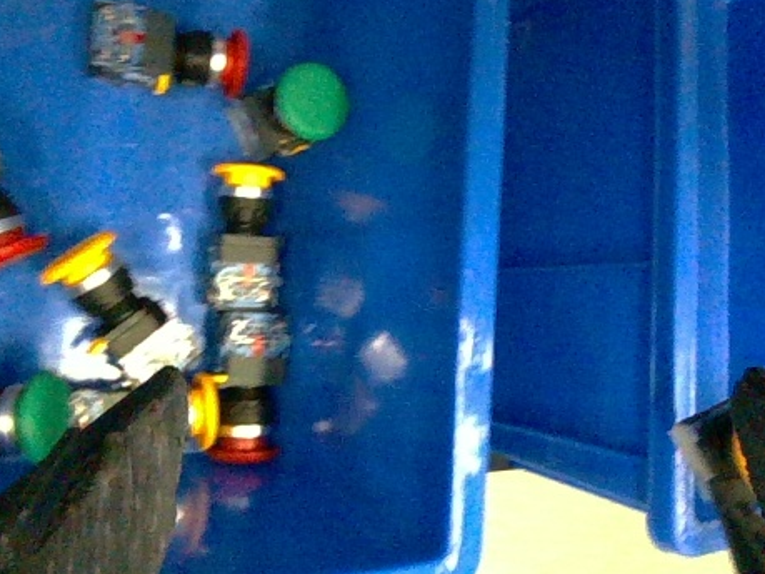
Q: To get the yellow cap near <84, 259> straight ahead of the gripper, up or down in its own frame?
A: down
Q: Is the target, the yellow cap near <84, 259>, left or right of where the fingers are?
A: left
